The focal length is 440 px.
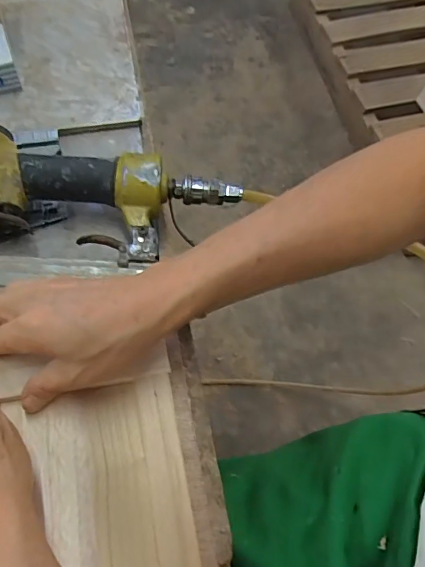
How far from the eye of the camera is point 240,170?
1368 millimetres

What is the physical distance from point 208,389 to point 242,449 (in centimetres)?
15.5

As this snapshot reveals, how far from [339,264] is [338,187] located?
0.051 metres

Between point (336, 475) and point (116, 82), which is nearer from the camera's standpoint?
point (336, 475)

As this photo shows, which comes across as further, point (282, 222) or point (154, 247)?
point (154, 247)

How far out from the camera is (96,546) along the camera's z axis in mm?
259

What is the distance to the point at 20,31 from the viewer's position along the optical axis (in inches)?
19.79

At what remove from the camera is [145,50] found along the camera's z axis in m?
1.586

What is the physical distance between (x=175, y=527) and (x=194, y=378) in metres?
0.114

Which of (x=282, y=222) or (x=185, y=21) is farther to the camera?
(x=185, y=21)

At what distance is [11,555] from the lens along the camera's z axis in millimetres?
184

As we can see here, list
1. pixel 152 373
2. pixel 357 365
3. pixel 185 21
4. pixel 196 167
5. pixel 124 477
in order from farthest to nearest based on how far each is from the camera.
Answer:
pixel 185 21 > pixel 196 167 > pixel 357 365 > pixel 152 373 > pixel 124 477

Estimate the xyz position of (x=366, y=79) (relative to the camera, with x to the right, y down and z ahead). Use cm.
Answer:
(44.6, -59.0, 143.8)

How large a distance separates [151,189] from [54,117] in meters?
0.165

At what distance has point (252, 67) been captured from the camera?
161.1 cm

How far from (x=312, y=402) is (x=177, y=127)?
0.911 meters

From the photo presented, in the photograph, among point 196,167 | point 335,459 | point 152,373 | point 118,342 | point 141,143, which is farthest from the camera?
point 196,167

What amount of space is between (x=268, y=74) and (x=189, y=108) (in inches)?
12.33

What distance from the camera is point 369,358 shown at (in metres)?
1.105

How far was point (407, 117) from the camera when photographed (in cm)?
138.1

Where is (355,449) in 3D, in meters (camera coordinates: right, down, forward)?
(0.112, 0.131, 0.346)

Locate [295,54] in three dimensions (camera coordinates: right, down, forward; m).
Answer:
(0.267, -0.748, 1.608)

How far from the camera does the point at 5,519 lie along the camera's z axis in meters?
0.197
